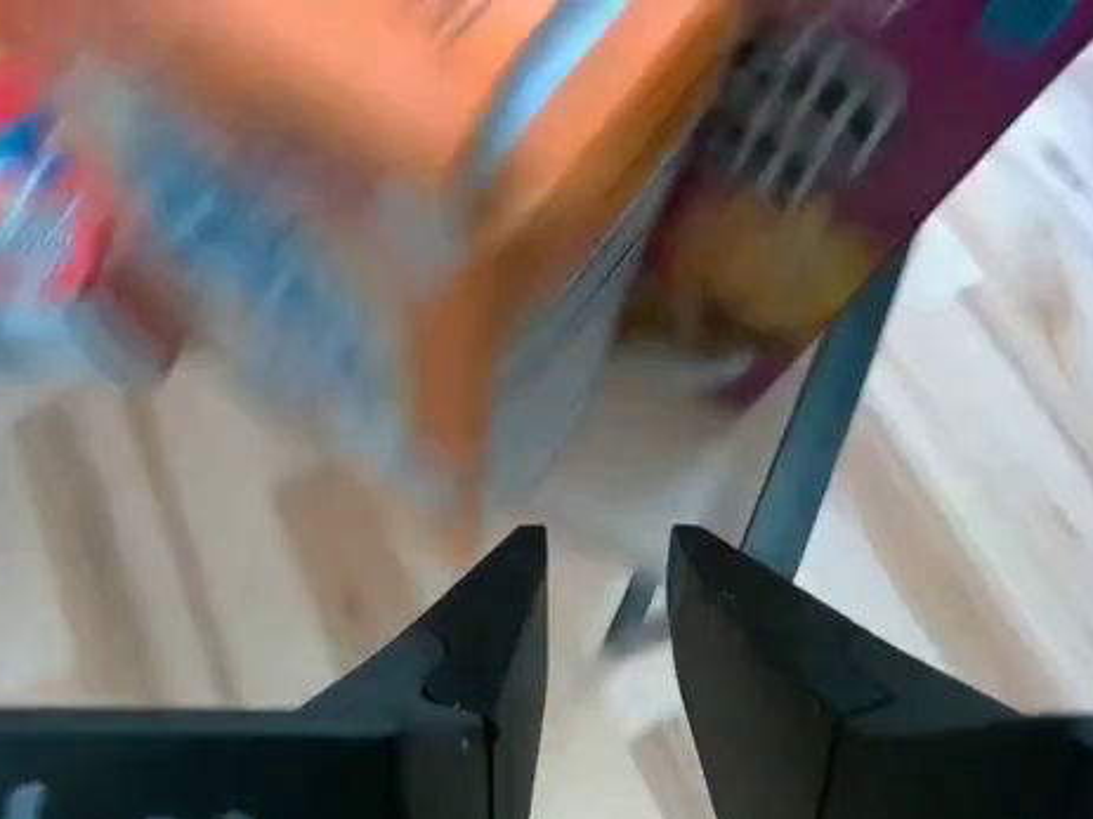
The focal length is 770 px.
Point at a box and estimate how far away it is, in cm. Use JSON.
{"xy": [876, 86], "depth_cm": 9.3}
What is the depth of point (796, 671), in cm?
6.6
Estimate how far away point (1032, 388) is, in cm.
35.8
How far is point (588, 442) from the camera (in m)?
0.181
